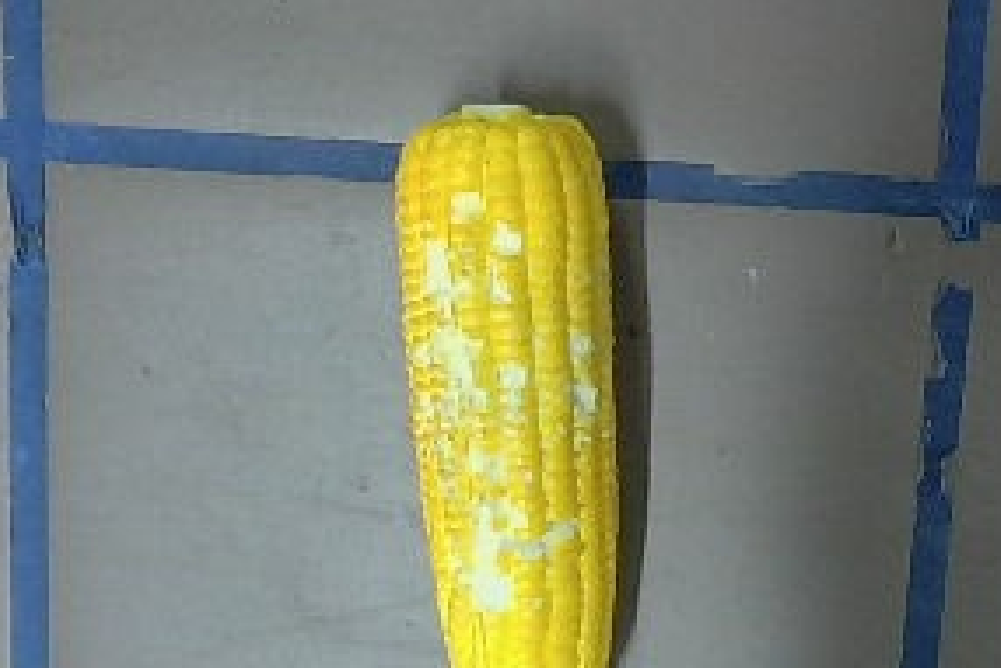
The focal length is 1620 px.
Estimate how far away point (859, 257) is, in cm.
41.5
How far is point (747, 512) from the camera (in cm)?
42.8
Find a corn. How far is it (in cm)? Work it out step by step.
Pixel: (498, 183)
Edge pixels: (420, 471), (613, 461)
Span in pixels = √((613 − 420)² + (471 − 461)²) = 193 px
Actual span ≈ 4.6 cm
Depth = focal length × actual span ÷ span in pixels = 1620 × 4.6 ÷ 193 = 38.6 cm
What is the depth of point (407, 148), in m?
0.386
